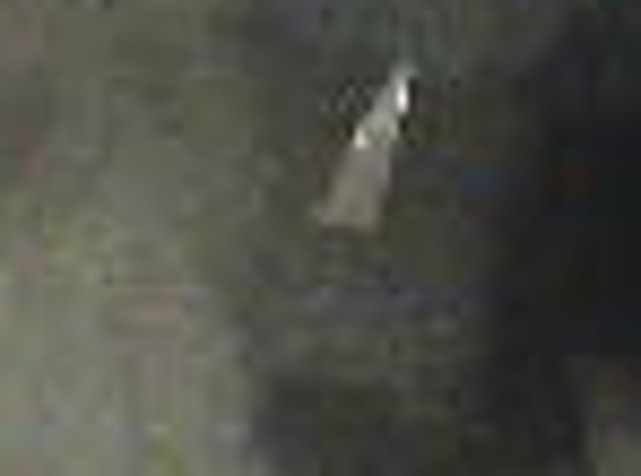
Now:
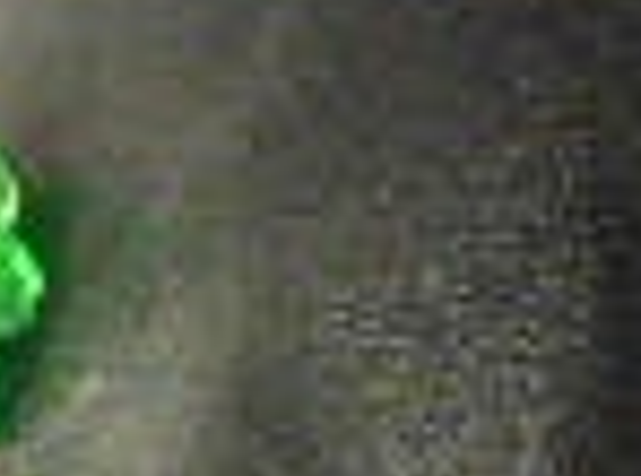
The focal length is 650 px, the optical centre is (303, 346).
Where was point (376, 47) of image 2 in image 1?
[78, 177]
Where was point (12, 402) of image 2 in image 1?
out of view
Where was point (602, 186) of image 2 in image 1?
[132, 236]
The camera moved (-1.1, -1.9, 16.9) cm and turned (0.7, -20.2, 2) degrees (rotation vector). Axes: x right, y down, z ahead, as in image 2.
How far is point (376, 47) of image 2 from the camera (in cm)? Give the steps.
Same point in image 1: (78, 177)
Lens distortion: too large to triangulate
Depth ≈ 8.5 cm
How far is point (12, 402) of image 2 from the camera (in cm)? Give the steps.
Same point in image 1: out of view, so can't triangulate
Depth ≈ 12.6 cm
